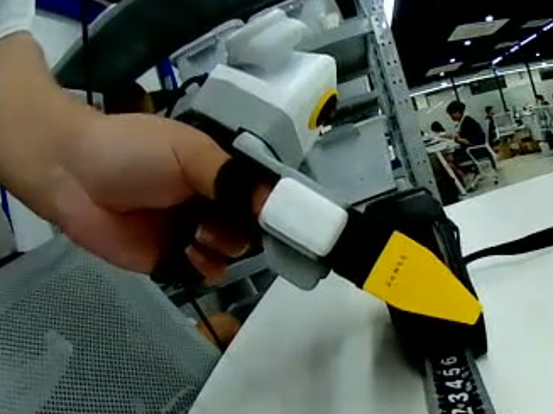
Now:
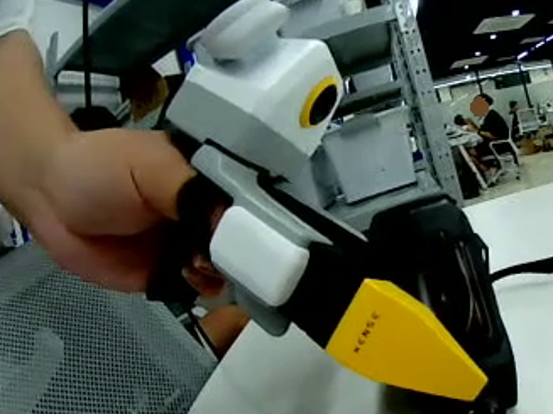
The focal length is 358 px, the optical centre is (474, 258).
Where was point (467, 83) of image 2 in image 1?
[443, 90]
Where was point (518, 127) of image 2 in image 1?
[494, 132]
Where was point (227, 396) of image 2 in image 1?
[234, 379]
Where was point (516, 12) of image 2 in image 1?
[490, 18]
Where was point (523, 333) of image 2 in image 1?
[496, 302]
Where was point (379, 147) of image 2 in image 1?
[359, 157]
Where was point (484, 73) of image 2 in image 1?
[460, 79]
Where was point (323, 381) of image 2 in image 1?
[323, 356]
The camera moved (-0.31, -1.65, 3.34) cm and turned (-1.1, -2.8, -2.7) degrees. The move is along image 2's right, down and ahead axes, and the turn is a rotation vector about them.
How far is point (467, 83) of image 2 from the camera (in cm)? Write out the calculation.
In image 1: (443, 90)
Lens distortion: too large to triangulate
Depth by eye ≈ 544.7 cm
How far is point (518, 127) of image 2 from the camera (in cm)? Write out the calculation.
In image 1: (494, 132)
Lens distortion: too large to triangulate
Depth by eye ≈ 556.7 cm
